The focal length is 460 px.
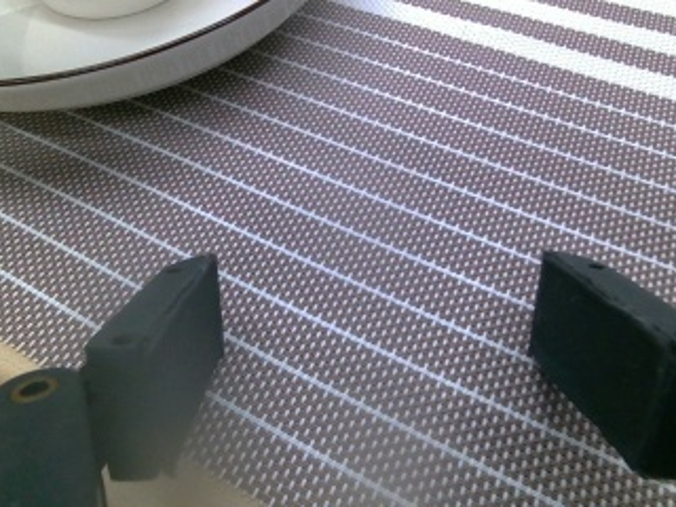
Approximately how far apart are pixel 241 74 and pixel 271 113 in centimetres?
2.1

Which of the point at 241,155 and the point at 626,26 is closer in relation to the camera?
the point at 241,155

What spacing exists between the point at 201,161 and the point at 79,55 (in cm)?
5.7

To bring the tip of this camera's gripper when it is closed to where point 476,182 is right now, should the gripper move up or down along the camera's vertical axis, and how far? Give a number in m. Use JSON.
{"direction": "up", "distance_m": 0.026}

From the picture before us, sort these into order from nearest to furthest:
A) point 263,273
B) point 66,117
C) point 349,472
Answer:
point 349,472, point 263,273, point 66,117

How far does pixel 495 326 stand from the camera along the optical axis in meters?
0.11

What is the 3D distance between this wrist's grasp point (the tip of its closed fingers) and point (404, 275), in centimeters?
0.8

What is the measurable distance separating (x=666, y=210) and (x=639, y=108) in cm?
3.8

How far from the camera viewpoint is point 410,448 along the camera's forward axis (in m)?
0.09

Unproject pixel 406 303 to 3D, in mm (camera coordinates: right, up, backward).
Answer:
(16, -12, -110)

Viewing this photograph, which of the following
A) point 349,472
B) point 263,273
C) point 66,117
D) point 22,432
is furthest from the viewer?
point 66,117

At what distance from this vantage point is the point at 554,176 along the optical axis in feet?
0.42

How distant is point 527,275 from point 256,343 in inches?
2.65

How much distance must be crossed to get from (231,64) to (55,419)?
13.1cm

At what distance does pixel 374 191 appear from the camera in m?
0.13

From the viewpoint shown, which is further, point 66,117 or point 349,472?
point 66,117

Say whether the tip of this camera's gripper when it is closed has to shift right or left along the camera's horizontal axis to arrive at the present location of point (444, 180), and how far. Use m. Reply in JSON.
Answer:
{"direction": "right", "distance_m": 0.021}

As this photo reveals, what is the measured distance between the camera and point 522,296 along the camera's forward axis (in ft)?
0.36

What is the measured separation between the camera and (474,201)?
0.408 feet

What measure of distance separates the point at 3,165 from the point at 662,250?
18.3 centimetres

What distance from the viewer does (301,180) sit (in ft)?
0.42

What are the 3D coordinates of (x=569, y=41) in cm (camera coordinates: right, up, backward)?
(8.0, 7.4, -15.8)

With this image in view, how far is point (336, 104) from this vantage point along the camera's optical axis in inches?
5.65

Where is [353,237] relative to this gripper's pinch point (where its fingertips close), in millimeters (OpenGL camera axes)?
(-4, 10, -7)

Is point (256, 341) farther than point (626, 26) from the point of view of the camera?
No

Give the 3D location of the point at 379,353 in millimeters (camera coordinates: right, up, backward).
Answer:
(9, -23, -104)

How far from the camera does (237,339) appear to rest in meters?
0.11
